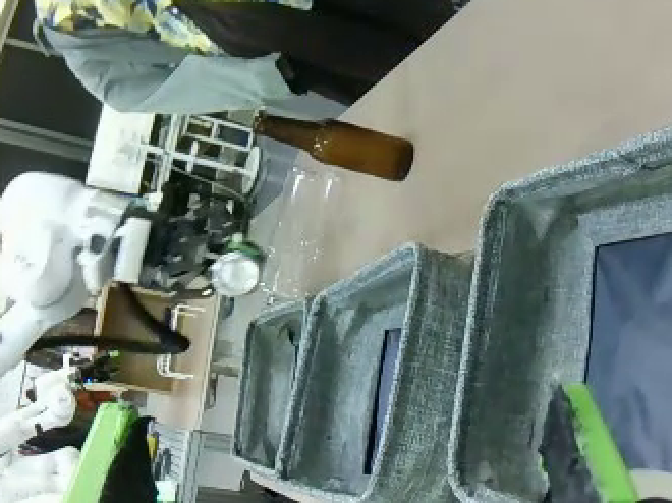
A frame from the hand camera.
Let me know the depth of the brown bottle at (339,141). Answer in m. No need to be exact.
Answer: 0.85 meters.
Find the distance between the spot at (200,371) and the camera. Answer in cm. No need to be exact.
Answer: About 246 centimeters from the camera.
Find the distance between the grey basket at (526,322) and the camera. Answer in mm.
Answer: 535 millimeters from the camera.
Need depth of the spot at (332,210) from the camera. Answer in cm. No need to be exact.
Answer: Depth: 111 centimeters.
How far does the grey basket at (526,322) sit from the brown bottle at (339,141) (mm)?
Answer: ~391 millimeters
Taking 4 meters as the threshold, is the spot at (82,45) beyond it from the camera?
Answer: No
